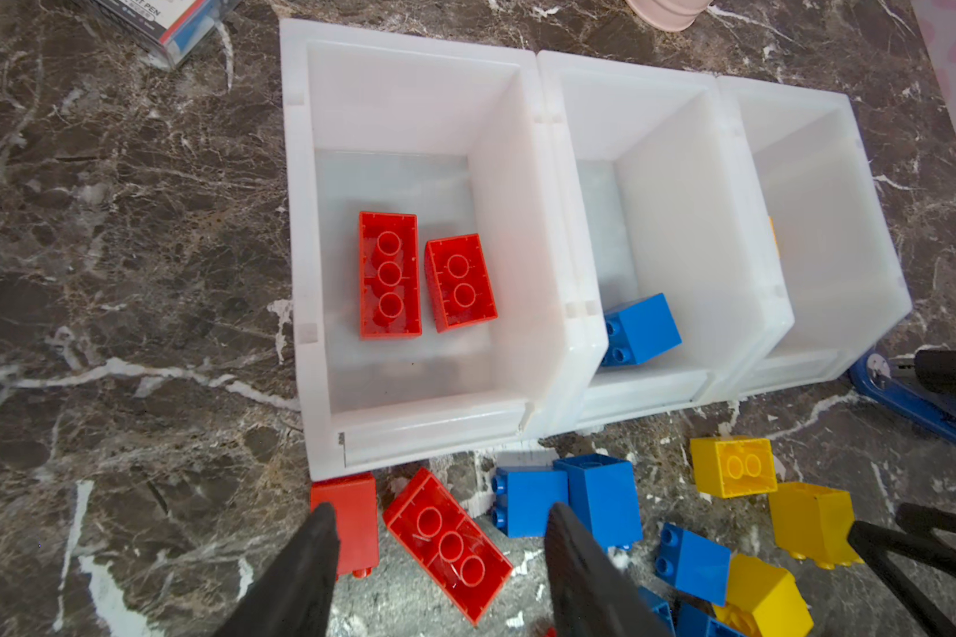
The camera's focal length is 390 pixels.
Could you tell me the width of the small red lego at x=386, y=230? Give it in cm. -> approximately 3.2 cm
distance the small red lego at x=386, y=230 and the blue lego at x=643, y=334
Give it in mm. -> approximately 165 mm
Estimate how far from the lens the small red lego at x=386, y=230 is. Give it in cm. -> approximately 21.9 cm
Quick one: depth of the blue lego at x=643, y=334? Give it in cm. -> approximately 23.6 cm
